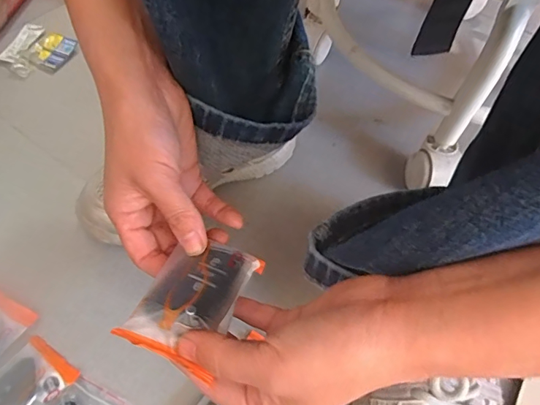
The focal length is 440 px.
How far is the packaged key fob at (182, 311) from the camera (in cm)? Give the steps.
Edge pixels: (221, 243), (160, 356)
Physical size ≈ 7.2 cm
Apparent size = √((221 − 160)² + (356 − 243)²) = 128 px
Depth = focal length × physical size / apparent size = 440 × 7.2 / 128 = 24.8 cm
